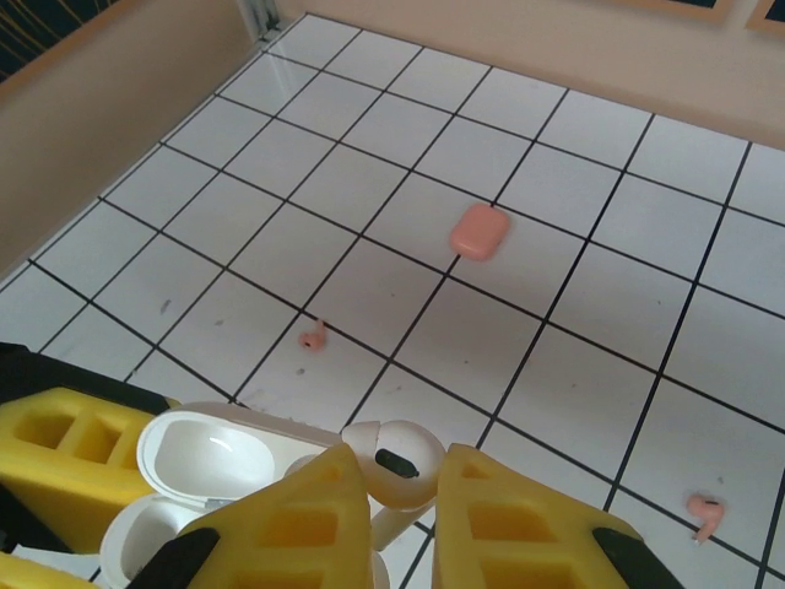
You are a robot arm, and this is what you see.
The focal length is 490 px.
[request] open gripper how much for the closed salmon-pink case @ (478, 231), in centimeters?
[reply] 4.6 centimeters
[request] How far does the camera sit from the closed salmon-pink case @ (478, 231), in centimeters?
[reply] 46.1 centimeters
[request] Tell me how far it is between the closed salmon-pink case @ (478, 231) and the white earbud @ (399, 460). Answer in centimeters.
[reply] 39.2 centimeters
